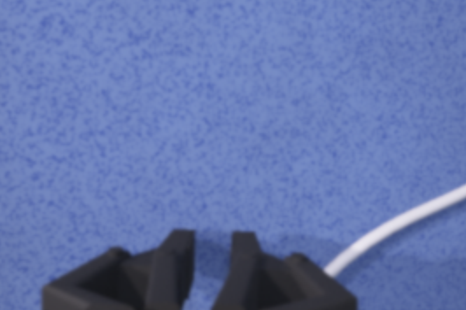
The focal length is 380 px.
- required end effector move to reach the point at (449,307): Right by 113mm / down by 45mm / forward by 43mm.
